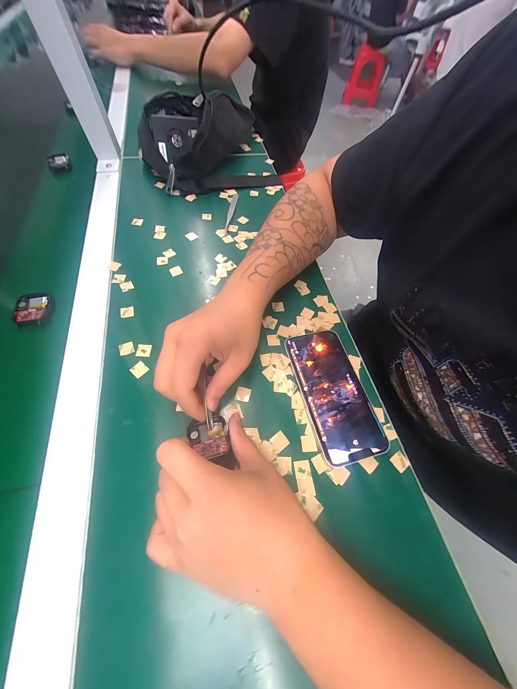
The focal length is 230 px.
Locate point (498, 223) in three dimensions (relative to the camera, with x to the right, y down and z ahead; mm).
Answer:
(163, -82, 154)

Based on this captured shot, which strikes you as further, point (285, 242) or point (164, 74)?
point (164, 74)

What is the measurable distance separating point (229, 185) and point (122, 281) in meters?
0.275

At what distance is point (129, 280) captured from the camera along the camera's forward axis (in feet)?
1.017

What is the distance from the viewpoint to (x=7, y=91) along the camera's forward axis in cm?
84.5

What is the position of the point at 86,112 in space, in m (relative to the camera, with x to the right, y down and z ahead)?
(-0.298, -0.402, 0.393)

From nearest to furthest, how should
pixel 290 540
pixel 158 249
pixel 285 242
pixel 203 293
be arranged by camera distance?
pixel 290 540, pixel 285 242, pixel 203 293, pixel 158 249

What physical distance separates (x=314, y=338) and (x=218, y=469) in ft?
0.599

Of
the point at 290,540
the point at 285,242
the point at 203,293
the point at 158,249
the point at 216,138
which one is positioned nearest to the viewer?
the point at 290,540

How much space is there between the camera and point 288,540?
14.6 centimetres

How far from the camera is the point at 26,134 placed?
894 mm

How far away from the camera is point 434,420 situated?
207 millimetres

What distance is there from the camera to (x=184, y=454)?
0.530ft

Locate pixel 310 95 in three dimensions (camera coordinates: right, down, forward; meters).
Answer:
(0.190, -0.906, 0.825)

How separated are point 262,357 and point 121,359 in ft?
0.522

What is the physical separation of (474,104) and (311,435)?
0.294 m

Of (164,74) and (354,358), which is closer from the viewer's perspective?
(354,358)

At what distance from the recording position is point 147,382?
0.249m

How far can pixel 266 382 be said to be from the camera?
257 mm

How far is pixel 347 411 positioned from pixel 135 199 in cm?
46.1

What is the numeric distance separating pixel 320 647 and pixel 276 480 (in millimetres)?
87

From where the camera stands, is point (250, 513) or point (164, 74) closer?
point (250, 513)

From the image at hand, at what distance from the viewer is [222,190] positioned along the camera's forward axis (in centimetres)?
42.1
